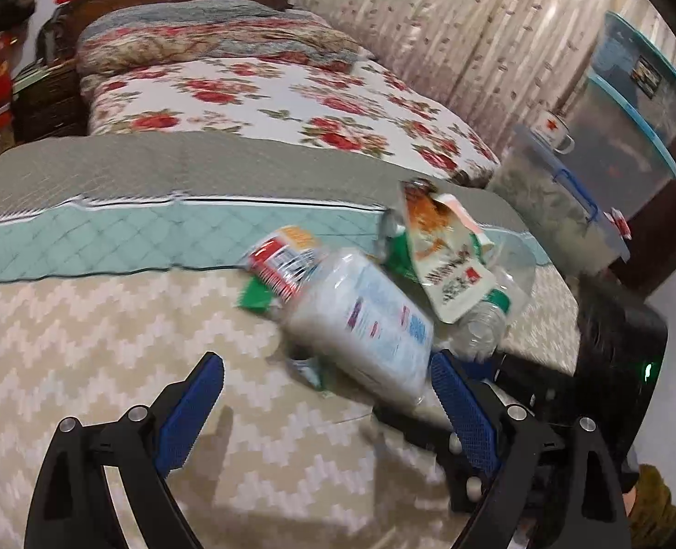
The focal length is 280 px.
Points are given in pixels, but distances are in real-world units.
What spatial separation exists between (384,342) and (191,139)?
0.344 meters

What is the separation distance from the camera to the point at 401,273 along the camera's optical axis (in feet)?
0.814

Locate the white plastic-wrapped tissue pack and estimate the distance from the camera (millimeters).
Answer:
[367, 327], 159 millimeters

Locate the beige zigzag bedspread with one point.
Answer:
(83, 336)

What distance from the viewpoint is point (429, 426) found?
5.05 inches

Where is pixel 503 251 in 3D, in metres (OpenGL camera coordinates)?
(0.192, 0.027, -0.289)

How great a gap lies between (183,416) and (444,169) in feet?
2.656

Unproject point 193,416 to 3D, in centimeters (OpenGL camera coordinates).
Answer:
(-4.8, -4.8, -7.8)

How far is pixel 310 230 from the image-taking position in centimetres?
26.8

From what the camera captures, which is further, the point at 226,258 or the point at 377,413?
the point at 226,258

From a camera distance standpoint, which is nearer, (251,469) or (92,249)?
(251,469)

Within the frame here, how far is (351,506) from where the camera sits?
0.428 ft

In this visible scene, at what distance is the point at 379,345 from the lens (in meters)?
0.159

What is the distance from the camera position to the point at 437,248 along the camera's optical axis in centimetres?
23.7

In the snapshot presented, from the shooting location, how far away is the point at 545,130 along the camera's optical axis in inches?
20.12

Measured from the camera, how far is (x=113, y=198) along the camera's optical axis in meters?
0.199

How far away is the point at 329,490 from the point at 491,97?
1.552 m

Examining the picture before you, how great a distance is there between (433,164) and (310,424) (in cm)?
73.4

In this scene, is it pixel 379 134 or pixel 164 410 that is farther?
pixel 379 134
